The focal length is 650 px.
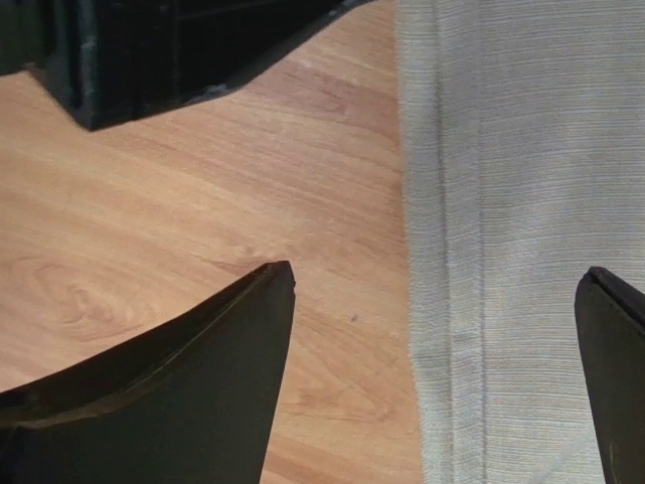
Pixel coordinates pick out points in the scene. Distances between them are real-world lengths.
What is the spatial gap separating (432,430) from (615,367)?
128 mm

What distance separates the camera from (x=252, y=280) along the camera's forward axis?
140 mm

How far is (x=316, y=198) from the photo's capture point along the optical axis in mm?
205

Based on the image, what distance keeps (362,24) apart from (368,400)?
0.418ft

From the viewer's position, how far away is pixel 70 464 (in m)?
0.068

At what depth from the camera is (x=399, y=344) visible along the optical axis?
218 mm

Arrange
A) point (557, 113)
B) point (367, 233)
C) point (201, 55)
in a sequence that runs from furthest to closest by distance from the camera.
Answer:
point (367, 233)
point (557, 113)
point (201, 55)

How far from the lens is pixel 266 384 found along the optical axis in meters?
0.134

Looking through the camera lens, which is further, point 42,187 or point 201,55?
point 42,187

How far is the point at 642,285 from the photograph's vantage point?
0.609 ft

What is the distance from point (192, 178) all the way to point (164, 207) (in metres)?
0.015

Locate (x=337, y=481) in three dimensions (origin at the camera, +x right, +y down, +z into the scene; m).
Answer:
(0.007, 0.089, 0.250)

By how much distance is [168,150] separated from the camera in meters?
0.213

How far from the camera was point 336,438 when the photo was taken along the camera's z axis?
0.793 feet

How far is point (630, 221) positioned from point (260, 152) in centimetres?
11.4

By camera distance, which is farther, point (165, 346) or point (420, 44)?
point (420, 44)

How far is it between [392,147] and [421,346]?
69 millimetres

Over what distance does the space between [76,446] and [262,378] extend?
0.063 m

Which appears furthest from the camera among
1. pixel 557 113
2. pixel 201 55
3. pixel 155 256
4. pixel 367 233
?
pixel 155 256

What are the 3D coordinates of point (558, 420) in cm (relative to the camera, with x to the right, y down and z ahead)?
(8.0, 6.1, 21.3)

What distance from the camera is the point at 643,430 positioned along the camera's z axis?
0.095 meters

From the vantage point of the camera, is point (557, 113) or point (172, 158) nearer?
point (557, 113)

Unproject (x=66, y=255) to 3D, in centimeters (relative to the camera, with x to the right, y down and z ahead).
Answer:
(-8.6, 0.4, 24.0)
